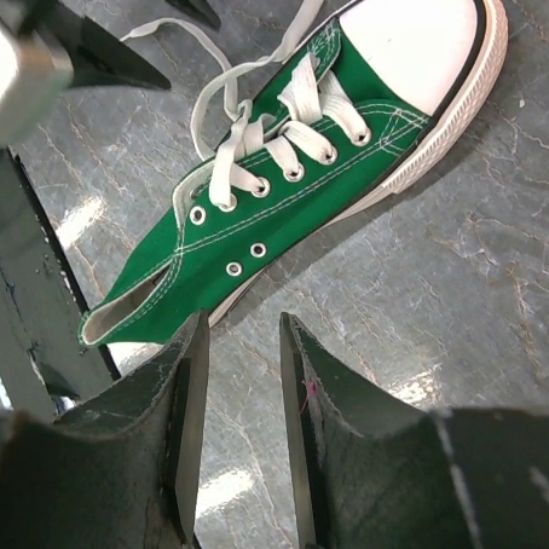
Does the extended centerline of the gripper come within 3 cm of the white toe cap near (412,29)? No
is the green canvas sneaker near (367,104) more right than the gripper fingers Yes
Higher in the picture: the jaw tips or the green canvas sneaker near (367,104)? The green canvas sneaker near (367,104) is higher in the picture.
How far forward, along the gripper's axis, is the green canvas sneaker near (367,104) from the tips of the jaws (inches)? The green canvas sneaker near (367,104): 4.2 in.
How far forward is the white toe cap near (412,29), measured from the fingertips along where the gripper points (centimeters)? Looks like 12.9 cm.
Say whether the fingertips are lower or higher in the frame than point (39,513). The fingertips are higher in the frame.
